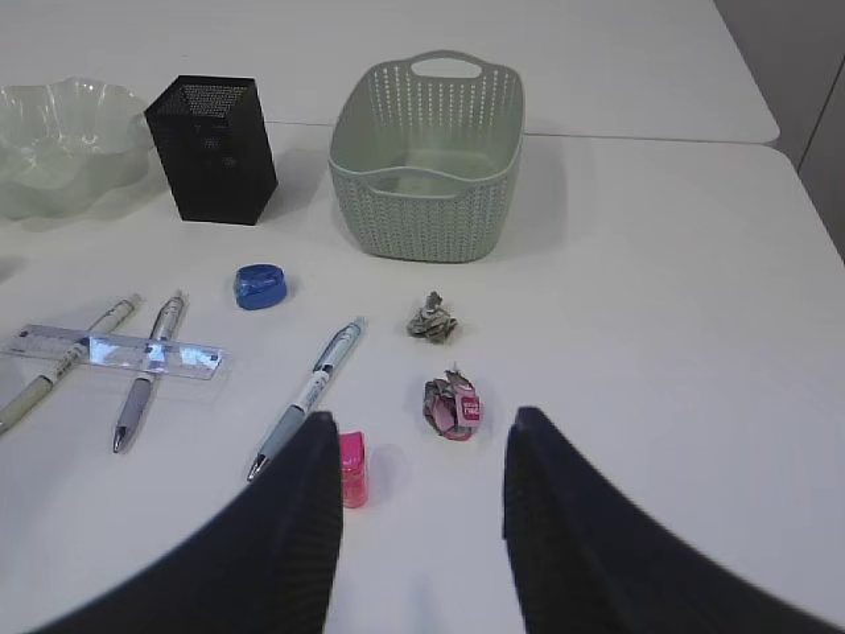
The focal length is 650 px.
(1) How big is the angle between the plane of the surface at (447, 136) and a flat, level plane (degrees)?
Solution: 81°
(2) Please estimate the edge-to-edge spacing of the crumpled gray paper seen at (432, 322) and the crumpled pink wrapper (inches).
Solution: 2.0 inches
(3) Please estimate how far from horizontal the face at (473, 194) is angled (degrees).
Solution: 78°
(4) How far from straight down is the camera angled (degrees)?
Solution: 45°
